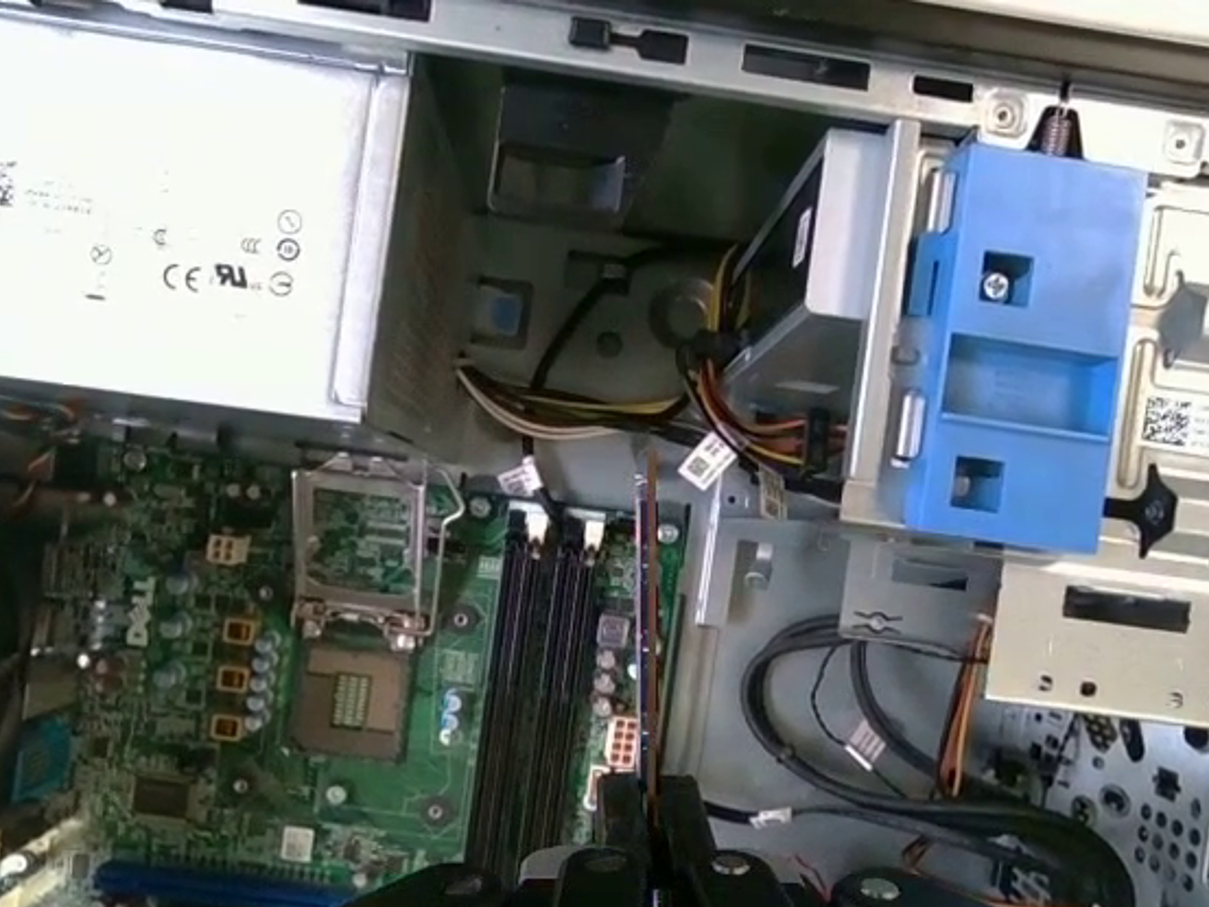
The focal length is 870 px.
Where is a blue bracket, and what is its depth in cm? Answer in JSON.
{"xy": [1022, 289], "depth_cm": 18.2}
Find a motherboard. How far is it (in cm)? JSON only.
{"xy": [298, 672], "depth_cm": 32.8}
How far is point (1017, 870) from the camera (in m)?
0.337
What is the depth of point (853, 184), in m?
0.188
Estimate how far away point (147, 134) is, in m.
0.185
